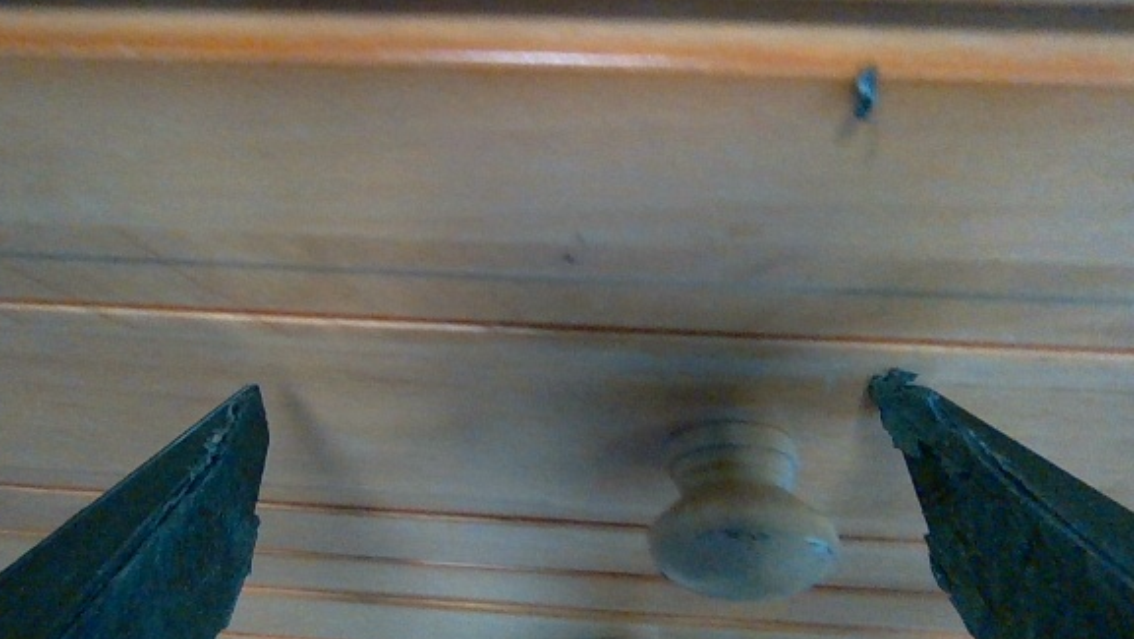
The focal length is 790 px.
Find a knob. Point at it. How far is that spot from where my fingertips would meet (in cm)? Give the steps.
Where the fingertips would meet: at (568, 403), depth ≈ 10.0 cm
Knob: at (743, 514), depth ≈ 9.9 cm
Forward = object depth − fingertip depth = 9.9 − 10.0 = -0.1 cm
Right of the fingertips ≈ 2.2 cm
Down from the fingertips ≈ 1.4 cm
Distance = √(forward² + right² + down²) = √((-0.1)² + 2.2² + 1.4²) = 2.6 cm
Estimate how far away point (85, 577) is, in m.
0.068
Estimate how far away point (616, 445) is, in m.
0.113
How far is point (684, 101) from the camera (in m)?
0.063
